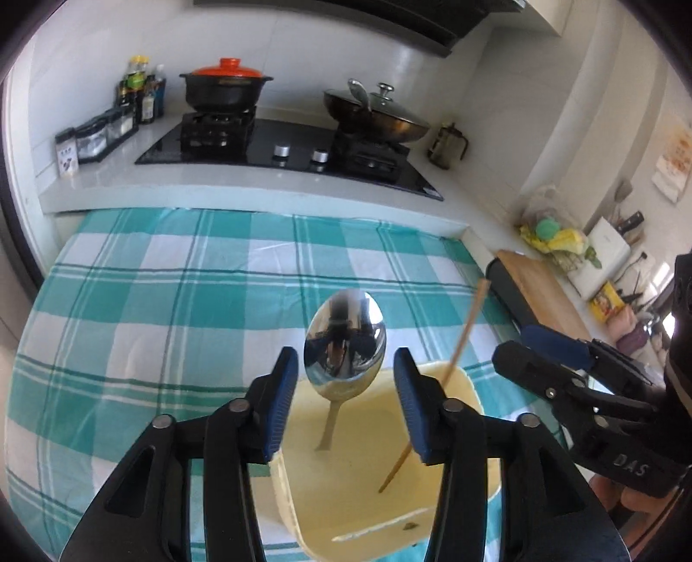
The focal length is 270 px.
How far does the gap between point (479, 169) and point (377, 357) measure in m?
0.953

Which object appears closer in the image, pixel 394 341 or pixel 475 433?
pixel 475 433

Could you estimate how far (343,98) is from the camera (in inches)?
20.85

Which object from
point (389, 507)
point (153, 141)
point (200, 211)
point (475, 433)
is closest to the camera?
point (475, 433)

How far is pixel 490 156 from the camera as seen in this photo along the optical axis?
0.755 metres

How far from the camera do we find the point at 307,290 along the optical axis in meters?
0.383

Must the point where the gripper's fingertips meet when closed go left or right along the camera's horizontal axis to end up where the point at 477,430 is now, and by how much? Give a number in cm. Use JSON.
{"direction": "right", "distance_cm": 4.0}

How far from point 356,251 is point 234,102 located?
0.482m

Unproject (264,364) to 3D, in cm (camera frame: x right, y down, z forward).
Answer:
(-9.1, 9.0, 28.8)

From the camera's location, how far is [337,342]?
0.107m

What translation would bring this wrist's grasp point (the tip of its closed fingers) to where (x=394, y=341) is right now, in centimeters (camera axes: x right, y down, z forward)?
(7.2, 4.3, 23.6)

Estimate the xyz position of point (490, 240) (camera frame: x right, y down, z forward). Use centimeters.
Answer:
(36.5, -11.5, 58.7)

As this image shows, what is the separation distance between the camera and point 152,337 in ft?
0.846

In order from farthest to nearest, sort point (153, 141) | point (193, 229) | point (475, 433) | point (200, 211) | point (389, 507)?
point (153, 141)
point (200, 211)
point (193, 229)
point (389, 507)
point (475, 433)

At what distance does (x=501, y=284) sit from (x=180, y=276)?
589mm

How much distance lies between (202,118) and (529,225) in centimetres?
97.9

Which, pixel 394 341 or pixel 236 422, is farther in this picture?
pixel 394 341

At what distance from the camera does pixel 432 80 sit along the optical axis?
77.6cm

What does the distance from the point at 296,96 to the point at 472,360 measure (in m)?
0.964

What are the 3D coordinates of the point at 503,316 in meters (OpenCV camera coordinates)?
(0.337, 0.064, 0.490)

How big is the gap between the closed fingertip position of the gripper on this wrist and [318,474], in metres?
0.179

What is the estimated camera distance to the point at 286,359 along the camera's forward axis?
111 mm

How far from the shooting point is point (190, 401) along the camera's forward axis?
229 mm

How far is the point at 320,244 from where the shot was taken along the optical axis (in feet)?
1.516

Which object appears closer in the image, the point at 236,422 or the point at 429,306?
the point at 236,422

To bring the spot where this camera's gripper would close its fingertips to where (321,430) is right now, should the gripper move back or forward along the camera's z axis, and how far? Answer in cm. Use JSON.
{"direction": "forward", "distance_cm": 12.1}

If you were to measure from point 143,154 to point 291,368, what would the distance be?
0.623 metres
